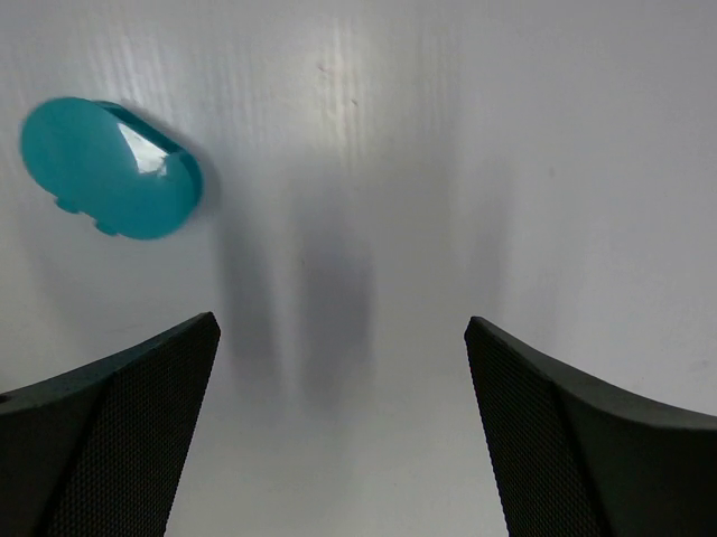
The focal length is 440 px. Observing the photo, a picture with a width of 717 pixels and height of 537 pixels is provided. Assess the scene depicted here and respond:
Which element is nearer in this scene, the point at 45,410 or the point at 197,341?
the point at 45,410

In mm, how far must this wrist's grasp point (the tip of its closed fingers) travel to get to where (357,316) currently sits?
85

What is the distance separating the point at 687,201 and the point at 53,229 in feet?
1.093

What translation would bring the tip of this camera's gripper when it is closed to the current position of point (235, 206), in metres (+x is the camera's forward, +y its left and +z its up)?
(0.055, 0.050, 0.048)

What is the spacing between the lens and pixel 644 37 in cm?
21.7

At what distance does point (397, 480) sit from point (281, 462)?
75 mm

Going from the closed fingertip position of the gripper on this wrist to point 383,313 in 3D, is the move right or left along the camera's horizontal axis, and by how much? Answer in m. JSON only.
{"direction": "right", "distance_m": 0.020}

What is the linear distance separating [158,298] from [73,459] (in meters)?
0.142

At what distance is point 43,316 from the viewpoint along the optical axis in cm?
20.2

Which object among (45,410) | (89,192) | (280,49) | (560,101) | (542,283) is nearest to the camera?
(45,410)

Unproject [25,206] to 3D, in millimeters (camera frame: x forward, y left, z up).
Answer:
(187, 143, 28)

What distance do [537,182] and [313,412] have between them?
17.5 centimetres

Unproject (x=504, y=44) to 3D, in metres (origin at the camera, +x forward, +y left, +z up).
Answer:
(0.205, -0.070, 0.107)

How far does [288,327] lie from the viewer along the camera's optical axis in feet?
0.747

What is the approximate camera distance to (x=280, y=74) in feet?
0.625

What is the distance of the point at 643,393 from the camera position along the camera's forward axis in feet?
0.963

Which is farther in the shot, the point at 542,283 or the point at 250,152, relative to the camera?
the point at 542,283

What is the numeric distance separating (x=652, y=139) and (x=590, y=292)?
0.296 feet

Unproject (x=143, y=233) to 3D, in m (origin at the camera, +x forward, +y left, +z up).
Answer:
(0.170, 0.083, 0.015)

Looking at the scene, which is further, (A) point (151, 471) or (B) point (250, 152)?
(B) point (250, 152)

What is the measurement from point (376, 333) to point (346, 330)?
17mm

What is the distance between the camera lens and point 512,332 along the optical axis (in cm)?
25.7

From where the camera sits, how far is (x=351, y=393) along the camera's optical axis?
9.74 inches

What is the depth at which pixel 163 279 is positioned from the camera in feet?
0.682

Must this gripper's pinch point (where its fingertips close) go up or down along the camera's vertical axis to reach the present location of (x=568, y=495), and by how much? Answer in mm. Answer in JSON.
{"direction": "down", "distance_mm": 23}

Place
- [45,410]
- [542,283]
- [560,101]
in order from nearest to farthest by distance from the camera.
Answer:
1. [45,410]
2. [560,101]
3. [542,283]

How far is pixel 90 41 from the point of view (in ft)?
0.570
